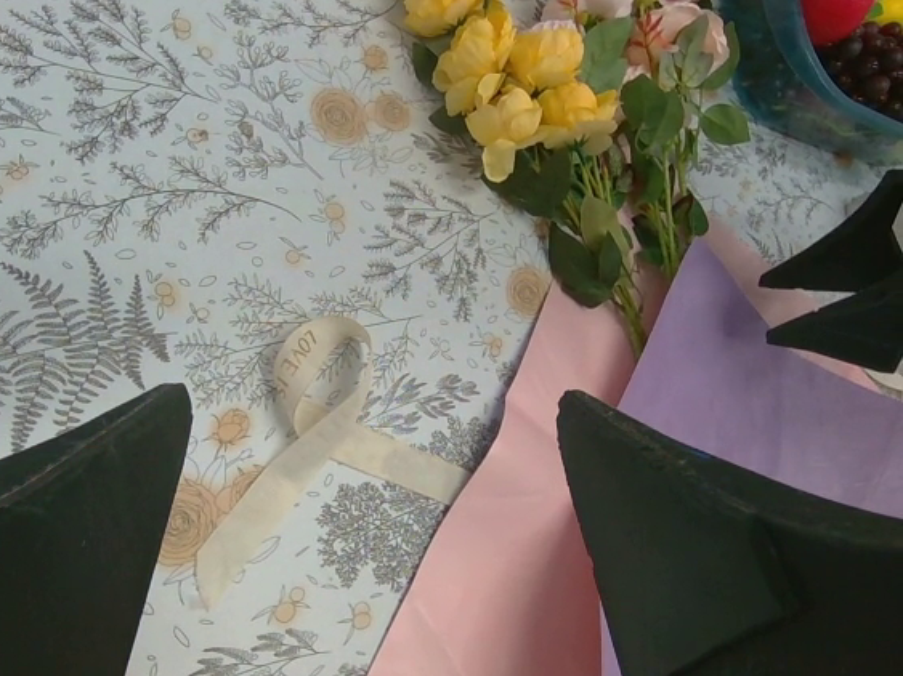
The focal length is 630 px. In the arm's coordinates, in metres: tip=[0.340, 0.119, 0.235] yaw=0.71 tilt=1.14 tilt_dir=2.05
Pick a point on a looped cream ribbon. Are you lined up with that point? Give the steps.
Looped cream ribbon: pixel (334, 436)
Going straight down, the gripper lands at: (196, 433)
Offset right in the picture ≈ 0.075 m
Offset up in the picture ≈ 0.000 m
Picture right, in the arm's axes = (cos(yaw), sin(yaw)) = (cos(0.71), sin(0.71)) = (0.758, 0.652)
Picture up, in the arm's axes = (-sin(yaw), cos(yaw)) = (-0.652, 0.758)
Move = offset right * picture right + offset up * picture up = 0.075 * (0.758, 0.652) + 0.000 * (-0.652, 0.758) = (0.057, 0.049) m
Target = tip + move = (0.340, 0.119) + (0.057, 0.049) = (0.397, 0.168) m
Distance to move = sqrt(0.057^2 + 0.049^2) = 0.075 m
Lined up (within 0.02 m)? 0.075 >= 0.02, so no
